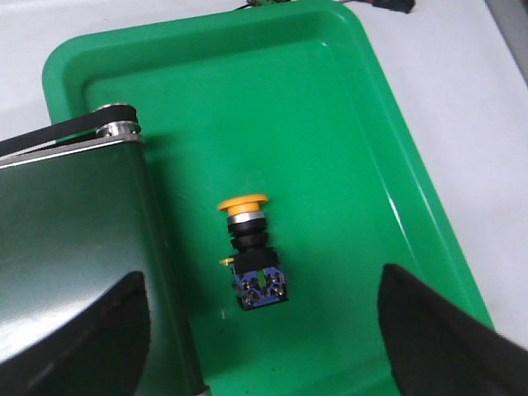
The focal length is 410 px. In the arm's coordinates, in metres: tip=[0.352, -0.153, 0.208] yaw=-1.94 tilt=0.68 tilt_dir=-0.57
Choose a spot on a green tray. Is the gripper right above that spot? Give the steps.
Green tray: pixel (268, 99)
Going straight down, the gripper lands at: (228, 311)
Offset right in the image ≈ 0.033 m
Offset up in the image ≈ 0.175 m
Image right, in the arm's axes = (cos(yaw), sin(yaw)) = (cos(-1.94), sin(-1.94)) = (-0.361, -0.933)
Image up, in the arm's axes = (-sin(yaw), cos(yaw)) = (0.933, -0.361)
Move = offset right × image right + offset up × image up = 0.033 × (-0.361, -0.933) + 0.175 × (0.933, -0.361) = (0.151, -0.094) m
New position = tip + move = (0.352, -0.153) + (0.151, -0.094) = (0.503, -0.247) m
Length of the move = √(0.151² + (-0.094)²) = 0.178 m
Lined up (within 0.02 m)? 0.178 ≥ 0.02, so no
